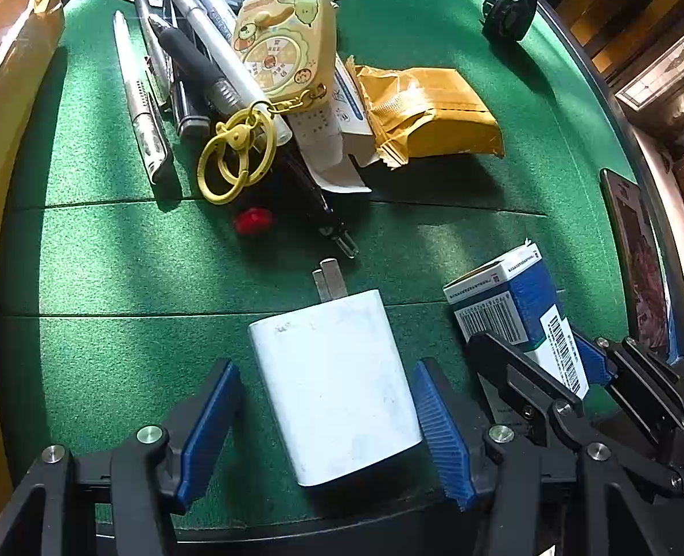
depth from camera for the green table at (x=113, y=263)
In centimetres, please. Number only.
12.0
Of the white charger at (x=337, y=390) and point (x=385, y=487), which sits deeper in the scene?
point (x=385, y=487)
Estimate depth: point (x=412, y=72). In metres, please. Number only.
0.159
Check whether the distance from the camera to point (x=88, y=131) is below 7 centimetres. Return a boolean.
false
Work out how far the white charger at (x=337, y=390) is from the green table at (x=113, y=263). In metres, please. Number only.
0.099
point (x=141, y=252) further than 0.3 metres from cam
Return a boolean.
false
